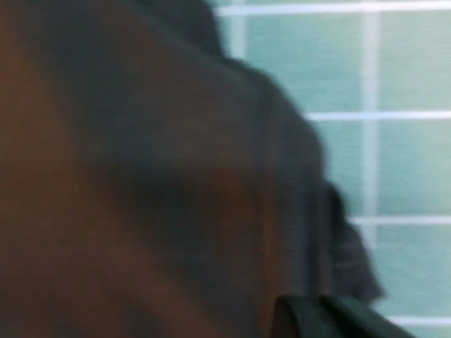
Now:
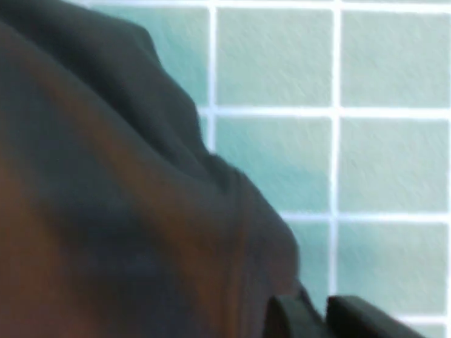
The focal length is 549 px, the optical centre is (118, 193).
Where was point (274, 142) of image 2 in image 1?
[314, 38]
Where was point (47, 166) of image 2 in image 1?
[76, 72]
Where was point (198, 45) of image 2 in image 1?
out of view
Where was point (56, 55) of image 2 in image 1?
out of view
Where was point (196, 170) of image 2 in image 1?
[228, 70]
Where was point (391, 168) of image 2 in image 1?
[444, 61]
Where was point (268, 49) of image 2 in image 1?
out of view
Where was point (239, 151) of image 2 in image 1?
[274, 48]
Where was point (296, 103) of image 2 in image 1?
out of view
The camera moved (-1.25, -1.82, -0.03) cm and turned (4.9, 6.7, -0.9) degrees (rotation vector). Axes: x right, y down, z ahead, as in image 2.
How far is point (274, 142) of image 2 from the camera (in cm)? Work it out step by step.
In image 1: (314, 38)
Lens distortion: small
With the camera's turn undone = (314, 38) rotated by (-4.9, -6.7, 0.9) degrees = (243, 94)
Parallax in y = 94 - 142 = -48 px
Pixels from centre = 94 - 193 = -99 px
Depth = (focal length * move down - pixels from centre * move ahead) / parallax = (549 * (-1.82) - (-99) * (-0.03)) / (-48) = (-999.18 - 2.97) / (-48) = -1002.15 / (-48) = 20.9 cm
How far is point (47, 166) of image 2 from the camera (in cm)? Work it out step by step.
In image 1: (76, 72)
Lens distortion: small
With the camera's turn undone = (76, 72) rotated by (-4.9, -6.7, 0.9) degrees = (13, 118)
Parallax in y = 118 - 166 = -48 px
Pixels from centre = 118 - 193 = -75 px
Depth = (focal length * move down - pixels from centre * move ahead) / parallax = (549 * (-1.82) - (-75) * (-0.03)) / (-48) = (-999.18 - 2.25) / (-48) = -1001.43 / (-48) = 20.9 cm
